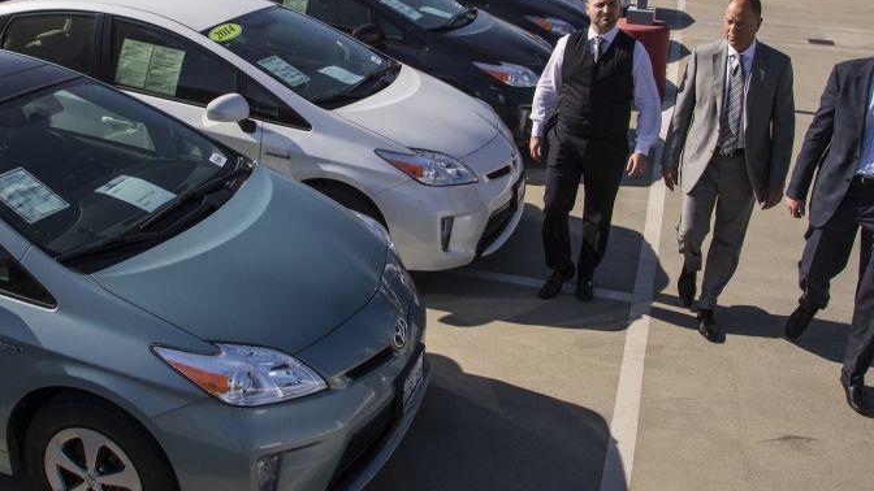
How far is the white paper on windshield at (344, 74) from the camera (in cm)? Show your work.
Opposite edges: (316, 70), (366, 76)
Actual size ~ 31.2 cm
Apparent size = sqrt((366 - 316)**2 + (76 - 70)**2) = 50 px
Focal length ~ 980 px
Distance = focal length * actual size / apparent size = 980 * 31.2 / 50 = 611.5 cm
